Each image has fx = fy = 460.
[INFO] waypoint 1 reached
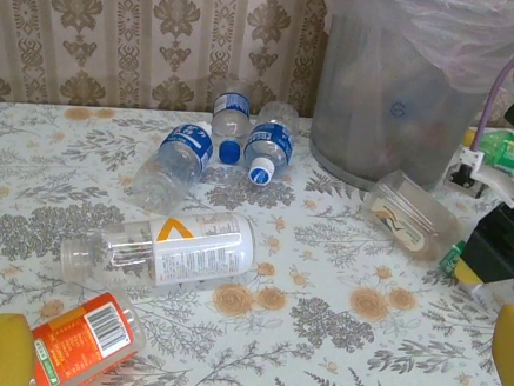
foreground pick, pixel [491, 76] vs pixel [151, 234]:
pixel [151, 234]
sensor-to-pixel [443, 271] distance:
22 inches
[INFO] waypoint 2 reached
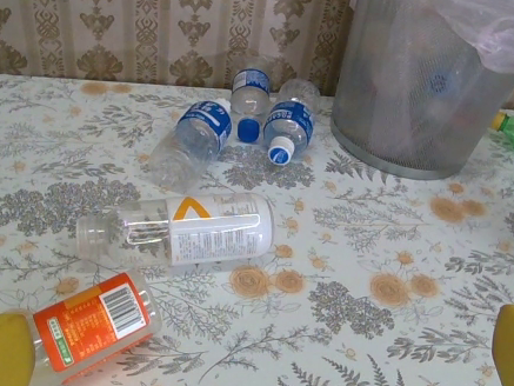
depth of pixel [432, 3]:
18 inches
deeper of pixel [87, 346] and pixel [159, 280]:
pixel [159, 280]
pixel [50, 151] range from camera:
22 inches
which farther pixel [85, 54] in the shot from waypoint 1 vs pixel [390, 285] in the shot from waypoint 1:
pixel [85, 54] in the shot from waypoint 1
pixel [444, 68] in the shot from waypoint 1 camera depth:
20 inches
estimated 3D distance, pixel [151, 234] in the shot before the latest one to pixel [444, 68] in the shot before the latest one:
14 inches
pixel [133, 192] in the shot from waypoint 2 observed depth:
21 inches
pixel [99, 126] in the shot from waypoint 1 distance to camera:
27 inches
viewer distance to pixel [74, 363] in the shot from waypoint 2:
13 inches
